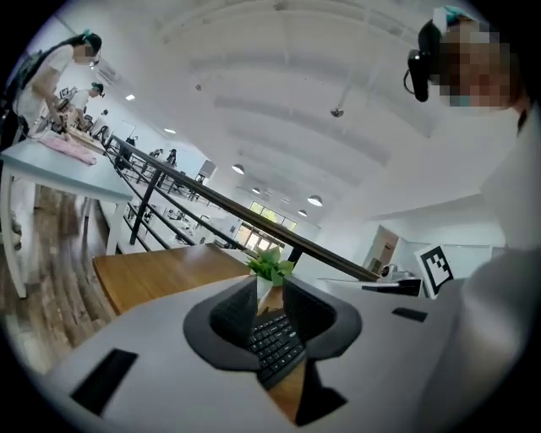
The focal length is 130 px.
**The spot at x=267, y=95 — depth? Roughly is fine.**
2.57 m

**The spot at x=371, y=130 — depth? Roughly is fine.**
2.03 m

**The spot at x=301, y=246 — depth? Roughly is fine.**
0.71 m

